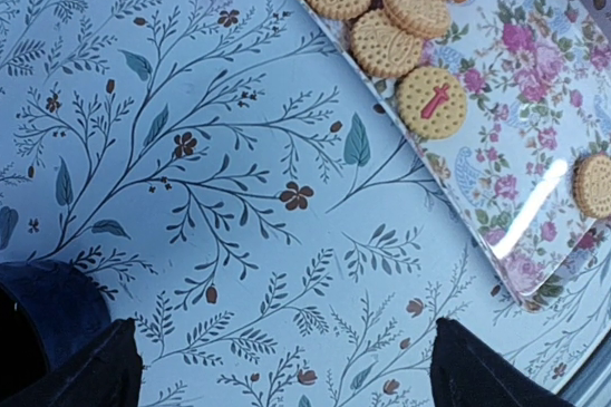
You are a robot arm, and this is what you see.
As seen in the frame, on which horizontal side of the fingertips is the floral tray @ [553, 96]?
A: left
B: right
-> B
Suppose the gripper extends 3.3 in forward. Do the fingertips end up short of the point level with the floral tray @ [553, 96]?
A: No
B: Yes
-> B
